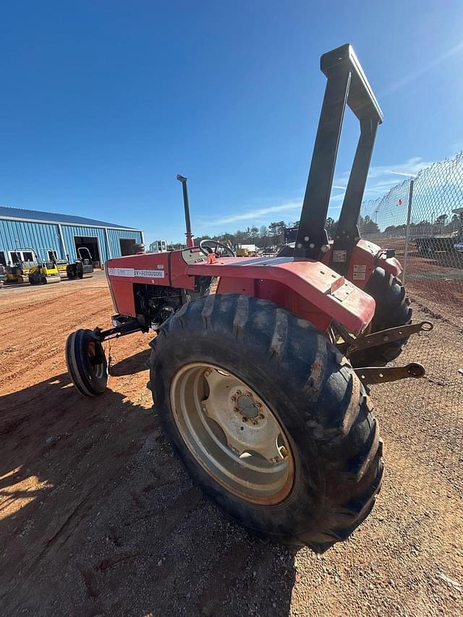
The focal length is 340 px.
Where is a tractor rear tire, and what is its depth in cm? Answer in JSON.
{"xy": [288, 398], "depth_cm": 147.5}
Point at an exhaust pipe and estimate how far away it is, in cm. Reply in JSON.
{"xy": [187, 210], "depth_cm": 375.3}
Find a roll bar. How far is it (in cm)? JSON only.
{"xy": [327, 152], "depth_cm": 185.1}
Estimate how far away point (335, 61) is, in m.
1.767
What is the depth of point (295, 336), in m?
1.511
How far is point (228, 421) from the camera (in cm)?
209.9
